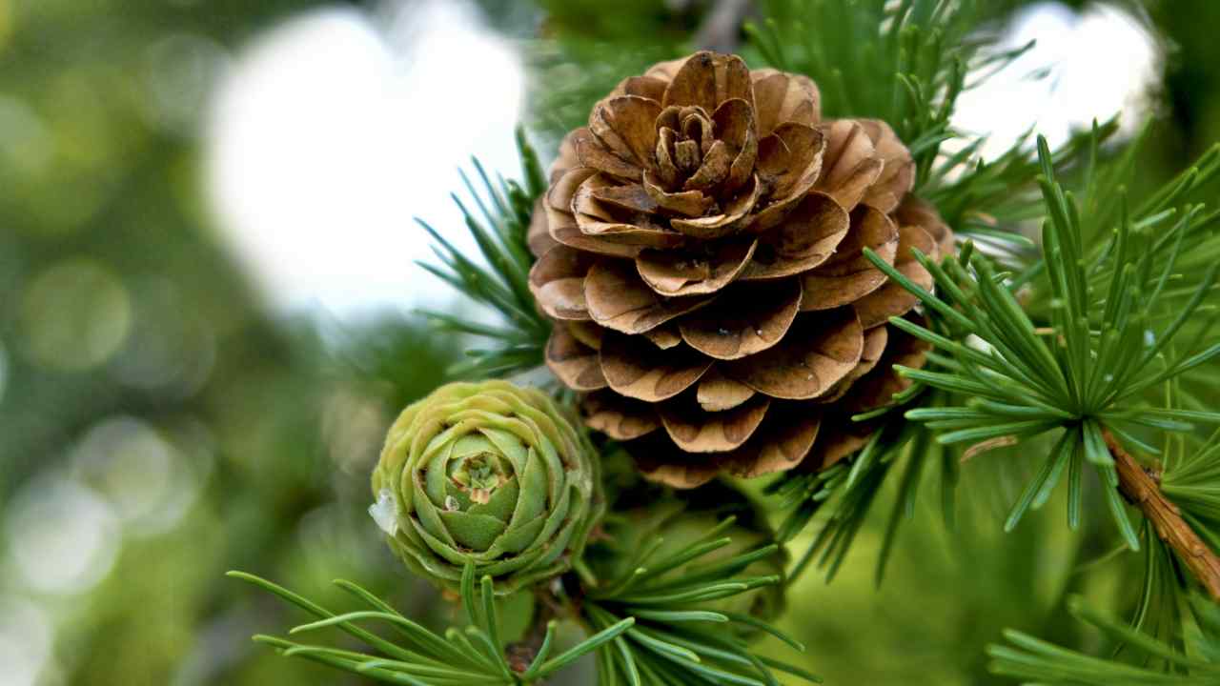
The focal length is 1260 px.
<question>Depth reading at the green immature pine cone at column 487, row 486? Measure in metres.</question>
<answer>0.096m</answer>
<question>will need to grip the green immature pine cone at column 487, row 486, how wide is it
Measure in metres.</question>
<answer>0.018m</answer>
